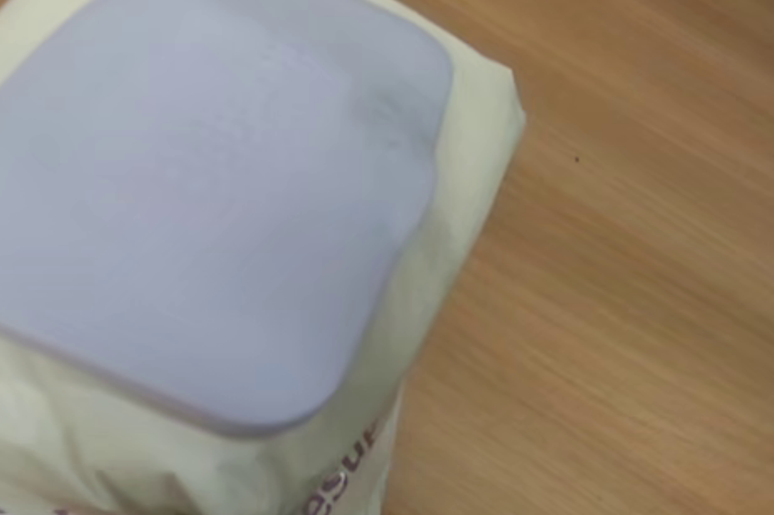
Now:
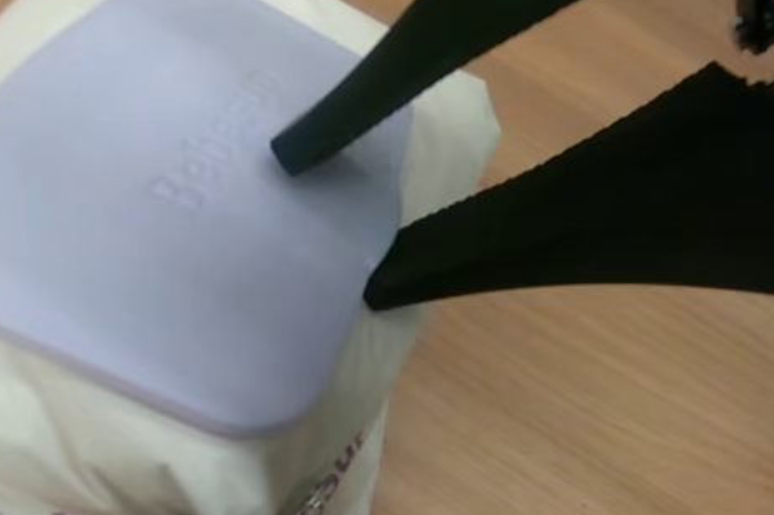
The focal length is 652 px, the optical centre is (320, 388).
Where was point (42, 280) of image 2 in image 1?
[52, 267]
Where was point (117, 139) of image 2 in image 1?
[127, 122]
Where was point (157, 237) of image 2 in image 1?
[168, 223]
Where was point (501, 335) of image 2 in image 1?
[515, 325]
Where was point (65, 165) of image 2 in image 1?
[75, 150]
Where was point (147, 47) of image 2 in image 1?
[157, 29]
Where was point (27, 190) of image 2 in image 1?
[36, 175]
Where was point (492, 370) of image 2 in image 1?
[506, 361]
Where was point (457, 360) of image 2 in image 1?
[471, 350]
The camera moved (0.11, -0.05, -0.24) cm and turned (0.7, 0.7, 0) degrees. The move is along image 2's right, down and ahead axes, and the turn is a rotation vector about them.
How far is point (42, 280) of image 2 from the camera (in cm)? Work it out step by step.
In image 1: (52, 267)
Lens distortion: small
Without the rotation = (52, 267) rotated by (-0.7, -0.7, 0) degrees = (43, 275)
Disparity in y = 275 - 280 = -5 px, too small to triangulate
Estimated depth ≈ 10.1 cm
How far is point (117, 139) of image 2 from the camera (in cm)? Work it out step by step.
In image 1: (127, 122)
Lens distortion: small
Without the rotation = (127, 122) rotated by (-0.7, -0.7, 0) degrees = (119, 130)
Disparity in y = 130 - 139 = -9 px, too small to triangulate
Estimated depth ≈ 11.6 cm
